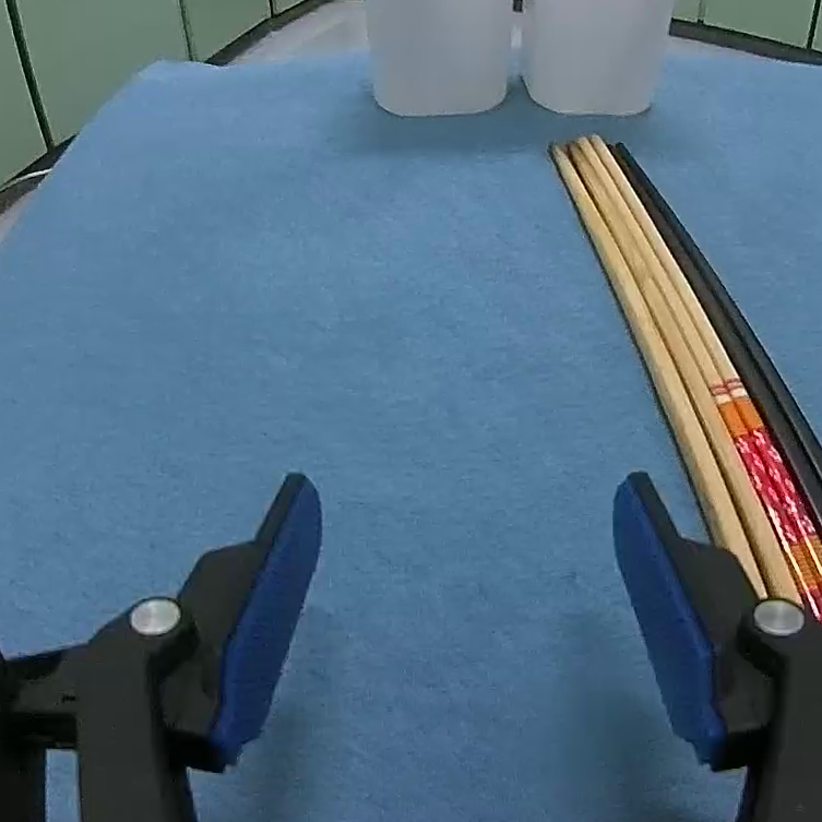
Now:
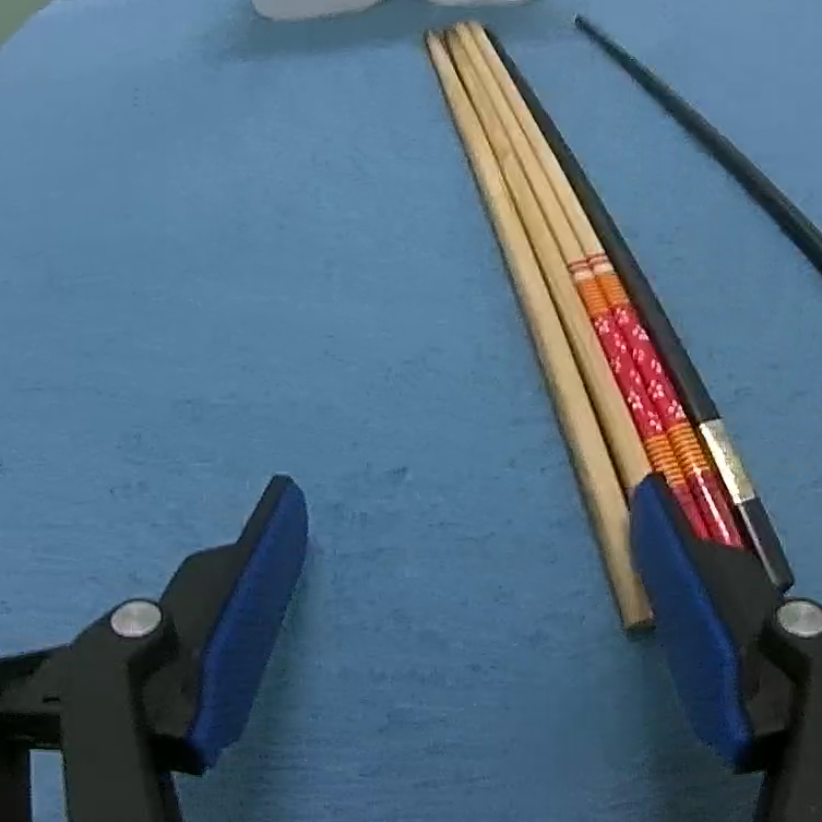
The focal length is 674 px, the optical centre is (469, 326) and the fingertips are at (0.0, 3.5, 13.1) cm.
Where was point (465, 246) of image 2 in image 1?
[606, 363]
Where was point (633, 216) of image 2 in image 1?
[760, 342]
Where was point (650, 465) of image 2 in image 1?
[789, 573]
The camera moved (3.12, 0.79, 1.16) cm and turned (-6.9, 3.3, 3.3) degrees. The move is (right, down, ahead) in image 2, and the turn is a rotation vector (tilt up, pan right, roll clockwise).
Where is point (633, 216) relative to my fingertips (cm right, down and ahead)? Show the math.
Same point in image 1: (760, 342)
Lens distortion: too large to triangulate
Estimated depth ≈ 18.9 cm
Right of the camera ≈ 4.8 cm
Down from the camera ≈ -3.2 cm
Offset = (right, down, depth) - fingertips = (4.8, -3.2, 18.9) - (0.0, 3.5, 13.1) = (4.8, -6.7, 5.8) cm
Between the fingers? no
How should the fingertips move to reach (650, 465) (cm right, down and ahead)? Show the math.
Same point in image 1: (789, 573)
Lens distortion: too large to triangulate
Estimated depth ≈ 13.1 cm
Right of the camera ≈ 3.7 cm
Down from the camera ≈ 2.8 cm
Offset = (right, down, depth) - fingertips = (3.7, 2.8, 13.1) - (0.0, 3.5, 13.1) = (3.7, -0.7, 0.0) cm
Between the fingers? maybe
